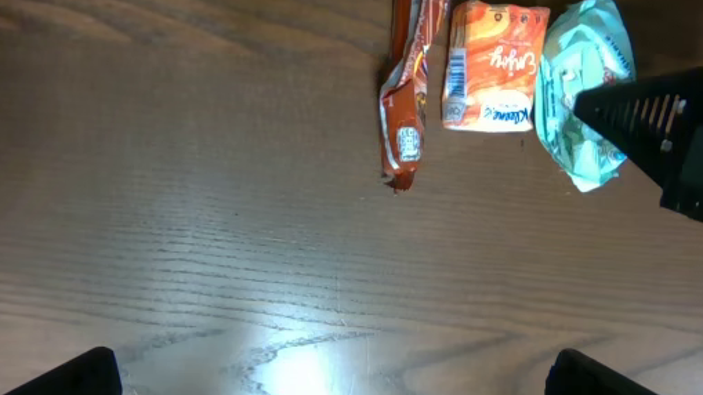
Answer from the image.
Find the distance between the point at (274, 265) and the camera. Somewhere near 0.300 meters.
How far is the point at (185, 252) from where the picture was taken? The camera is 0.288 meters from the point at (185, 252).
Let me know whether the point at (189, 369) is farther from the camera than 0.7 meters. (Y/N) N
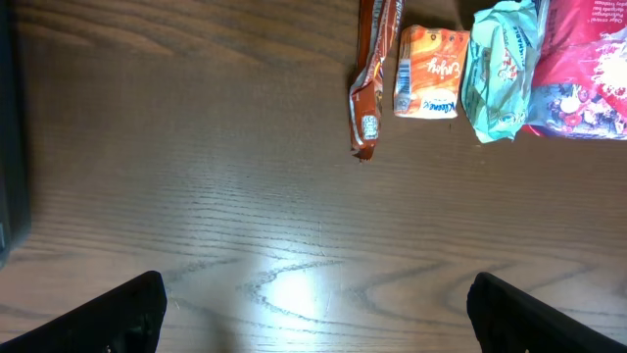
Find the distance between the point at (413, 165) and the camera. Somewhere near 0.312 meters.
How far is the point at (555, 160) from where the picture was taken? The camera is 0.333 meters from the point at (555, 160).
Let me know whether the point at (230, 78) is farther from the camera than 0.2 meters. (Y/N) Y
